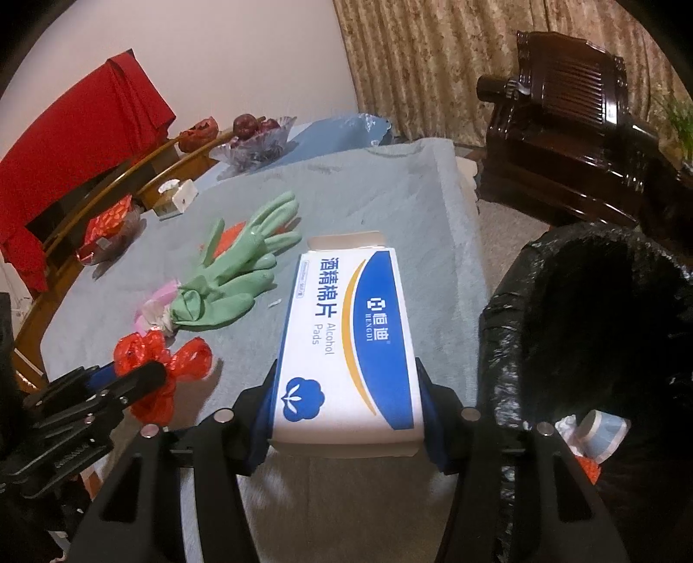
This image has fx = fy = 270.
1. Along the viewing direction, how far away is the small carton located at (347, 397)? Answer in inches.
About 3.5 inches from the camera.
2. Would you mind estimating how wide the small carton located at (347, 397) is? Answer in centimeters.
Maybe 5.3 centimeters.
